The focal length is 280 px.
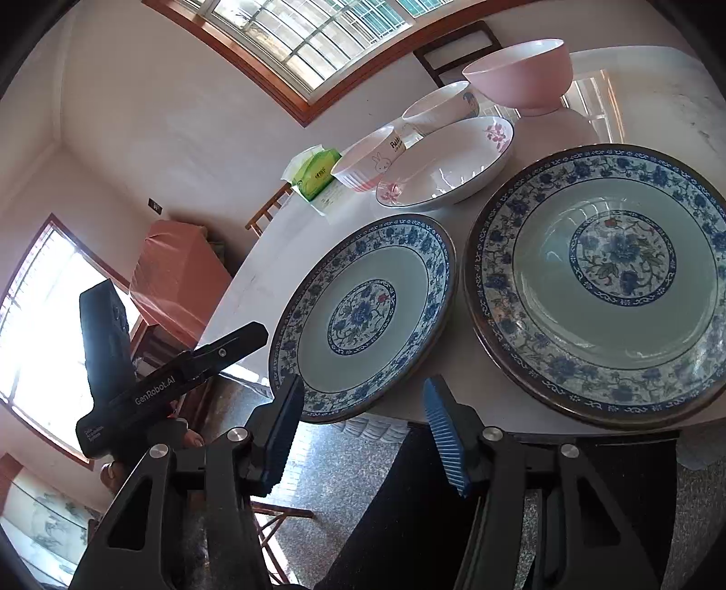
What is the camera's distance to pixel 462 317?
17.2 cm

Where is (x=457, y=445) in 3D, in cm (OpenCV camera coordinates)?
(2.7, 3.9, 7.0)

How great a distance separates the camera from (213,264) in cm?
210.5

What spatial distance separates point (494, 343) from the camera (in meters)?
0.124

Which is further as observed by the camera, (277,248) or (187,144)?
(187,144)

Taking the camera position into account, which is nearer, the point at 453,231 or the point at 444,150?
the point at 453,231

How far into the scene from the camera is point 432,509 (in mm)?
219

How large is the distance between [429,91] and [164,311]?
240.8cm

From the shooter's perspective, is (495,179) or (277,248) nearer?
(495,179)

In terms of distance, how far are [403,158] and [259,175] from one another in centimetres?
158.6

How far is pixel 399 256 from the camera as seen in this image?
0.240 meters

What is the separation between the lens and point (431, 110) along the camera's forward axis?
0.902ft

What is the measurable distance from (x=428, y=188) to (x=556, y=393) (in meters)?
0.265

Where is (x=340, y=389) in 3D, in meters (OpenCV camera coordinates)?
(-0.016, 0.059, 0.197)

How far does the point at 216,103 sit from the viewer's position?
3.669ft

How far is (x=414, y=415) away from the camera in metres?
0.156

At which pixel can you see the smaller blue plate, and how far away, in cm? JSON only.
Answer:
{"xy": [363, 312], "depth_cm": 23.5}

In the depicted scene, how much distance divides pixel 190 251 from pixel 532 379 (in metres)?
2.440
